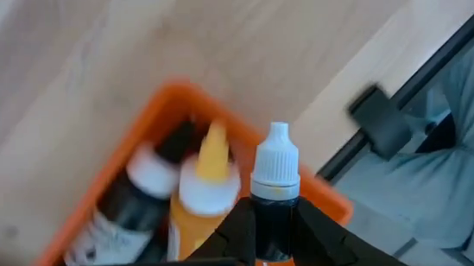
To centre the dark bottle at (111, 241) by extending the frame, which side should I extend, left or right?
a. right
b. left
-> b
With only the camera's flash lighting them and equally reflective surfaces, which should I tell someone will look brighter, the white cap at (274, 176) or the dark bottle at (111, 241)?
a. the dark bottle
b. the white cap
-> b
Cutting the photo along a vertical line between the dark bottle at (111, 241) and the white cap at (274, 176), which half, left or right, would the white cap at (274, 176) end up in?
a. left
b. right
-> b
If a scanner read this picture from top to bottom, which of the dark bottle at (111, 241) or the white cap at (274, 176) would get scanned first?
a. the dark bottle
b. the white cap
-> b
